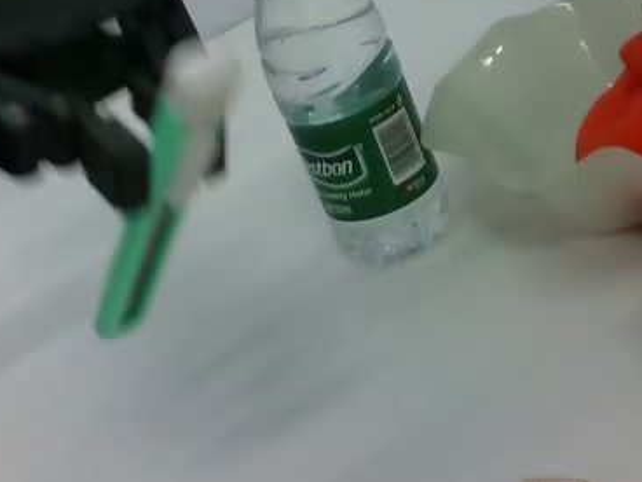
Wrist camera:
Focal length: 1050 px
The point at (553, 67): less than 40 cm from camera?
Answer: No.
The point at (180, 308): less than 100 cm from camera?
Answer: Yes.
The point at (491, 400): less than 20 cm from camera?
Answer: No.
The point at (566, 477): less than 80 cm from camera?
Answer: Yes.
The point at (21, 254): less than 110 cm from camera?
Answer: Yes.
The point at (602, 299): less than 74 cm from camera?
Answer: Yes.
